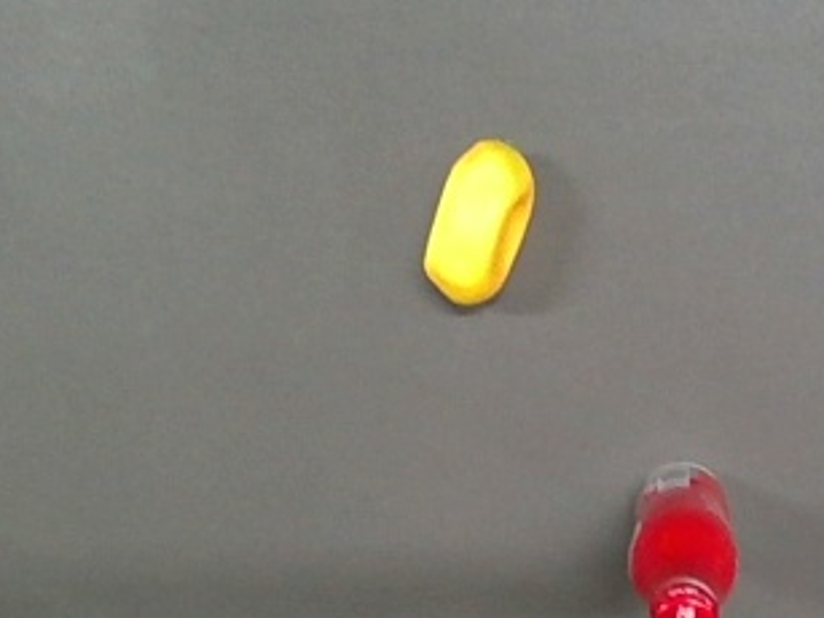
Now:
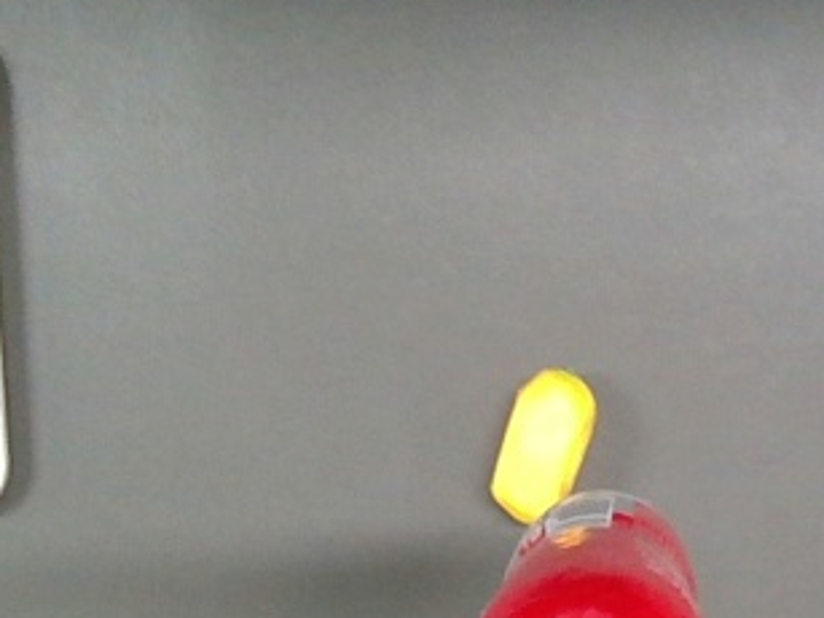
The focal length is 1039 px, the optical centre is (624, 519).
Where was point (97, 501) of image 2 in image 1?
[29, 275]
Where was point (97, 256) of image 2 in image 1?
[27, 11]
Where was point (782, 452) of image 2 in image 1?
[729, 243]
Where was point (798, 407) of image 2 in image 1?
[747, 194]
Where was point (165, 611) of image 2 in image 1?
[97, 394]
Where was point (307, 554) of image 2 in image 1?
[241, 338]
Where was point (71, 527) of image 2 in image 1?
[2, 303]
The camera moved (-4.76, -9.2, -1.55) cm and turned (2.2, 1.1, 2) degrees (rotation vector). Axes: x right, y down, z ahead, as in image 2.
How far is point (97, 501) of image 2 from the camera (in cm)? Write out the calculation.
In image 1: (29, 275)
Lens distortion: small
Without the rotation = (29, 275) rotated by (-2.2, -1.1, -2) degrees = (0, 335)
Shift in y = 335 - 501 = -166 px
Pixels from centre = 335 - 519 = -184 px
Depth = (focal length × move down - pixels from centre × move ahead) / shift = (1039 × (-9.2) - (-184) × (-1.55)) / (-166) = (-9558.8 - 285.2) / (-166) = -9844 / (-166) = 59.3 cm
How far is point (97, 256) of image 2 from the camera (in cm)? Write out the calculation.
In image 1: (27, 11)
Lens distortion: too large to triangulate
Depth ≈ 55.1 cm
